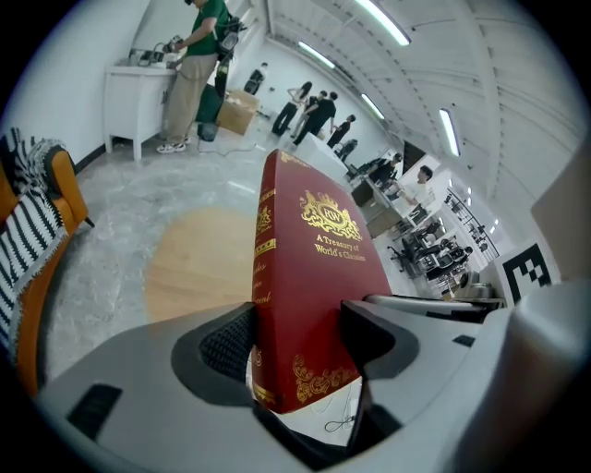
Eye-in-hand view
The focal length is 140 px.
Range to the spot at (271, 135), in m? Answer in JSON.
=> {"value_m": 2.90}
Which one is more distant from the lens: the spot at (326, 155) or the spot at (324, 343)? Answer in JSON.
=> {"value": "spot at (326, 155)"}
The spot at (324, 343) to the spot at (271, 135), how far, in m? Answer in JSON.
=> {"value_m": 3.81}
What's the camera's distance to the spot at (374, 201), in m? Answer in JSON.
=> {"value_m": 2.12}
